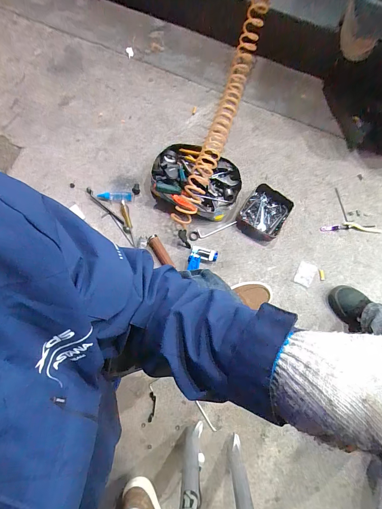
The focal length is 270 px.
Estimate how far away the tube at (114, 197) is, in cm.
98.5
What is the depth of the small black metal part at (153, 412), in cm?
86.3
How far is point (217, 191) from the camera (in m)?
0.921
